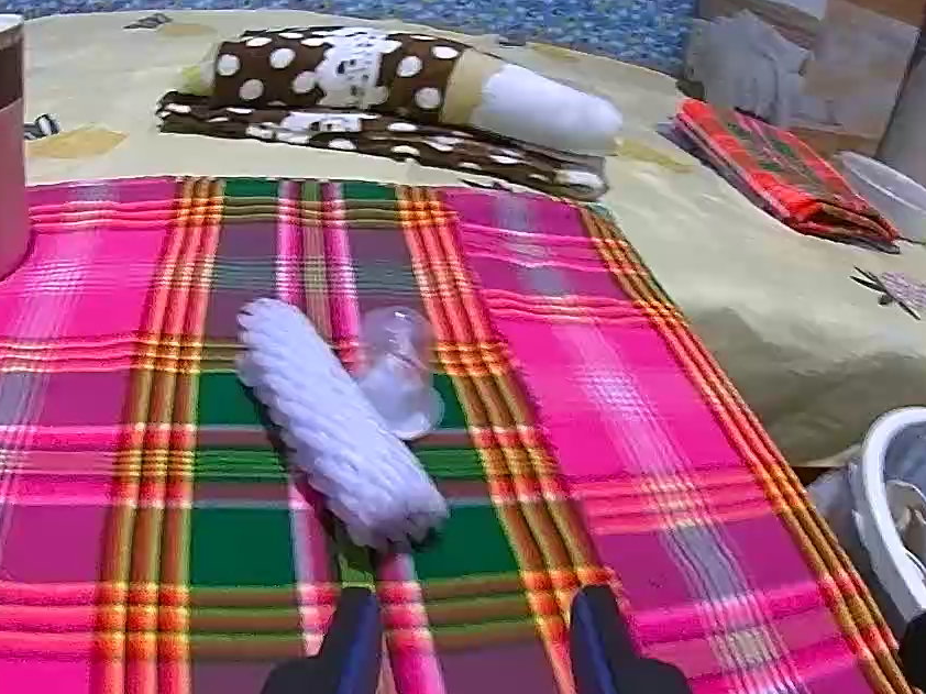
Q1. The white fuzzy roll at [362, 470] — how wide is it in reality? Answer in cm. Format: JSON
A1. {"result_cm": 3.2}

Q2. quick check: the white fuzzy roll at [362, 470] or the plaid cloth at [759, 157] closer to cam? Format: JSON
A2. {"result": "white fuzzy roll"}

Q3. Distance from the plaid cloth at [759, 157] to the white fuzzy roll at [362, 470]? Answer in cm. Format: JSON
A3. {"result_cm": 89.8}

